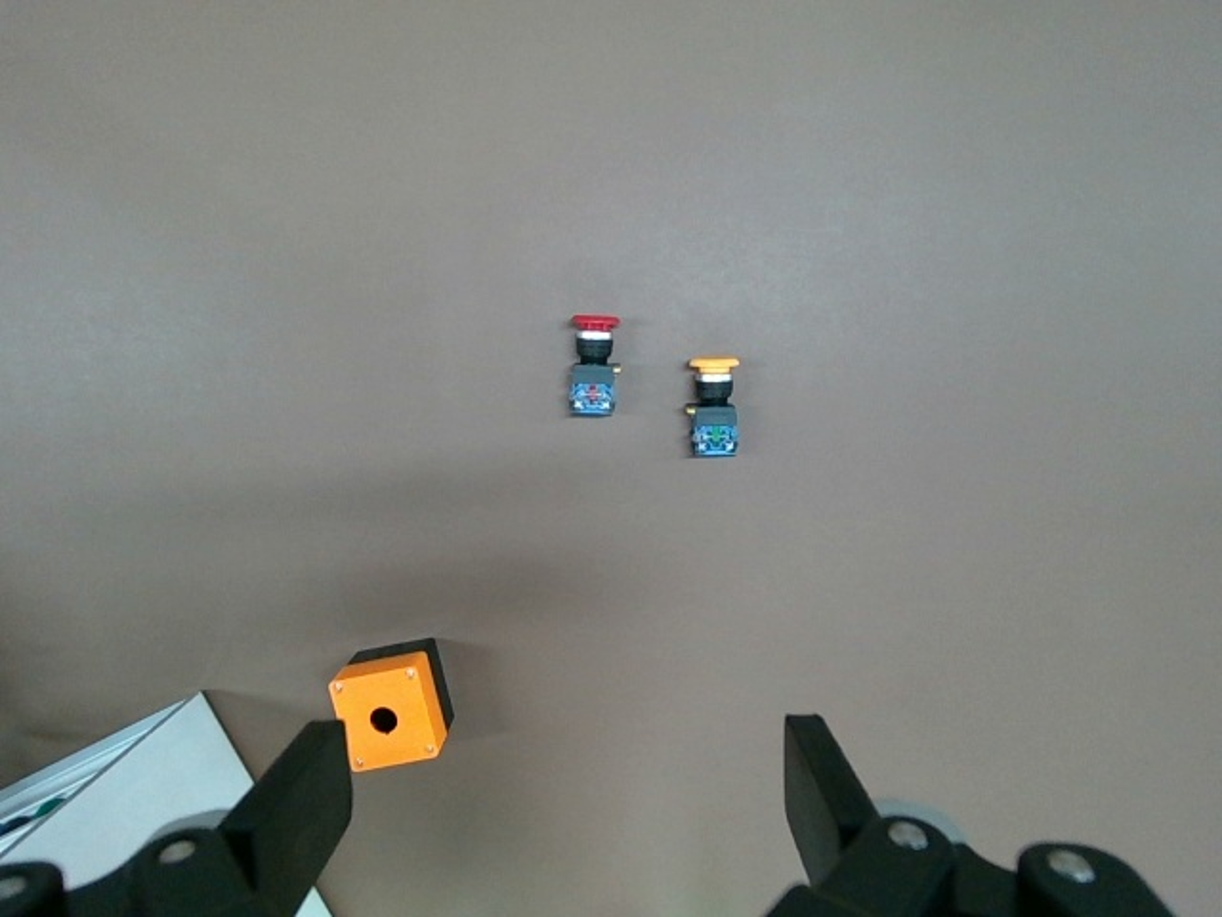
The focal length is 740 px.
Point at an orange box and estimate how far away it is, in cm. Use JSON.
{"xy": [388, 696], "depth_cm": 57.9}
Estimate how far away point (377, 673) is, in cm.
58.0
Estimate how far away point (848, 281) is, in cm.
59.0
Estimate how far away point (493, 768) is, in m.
0.654
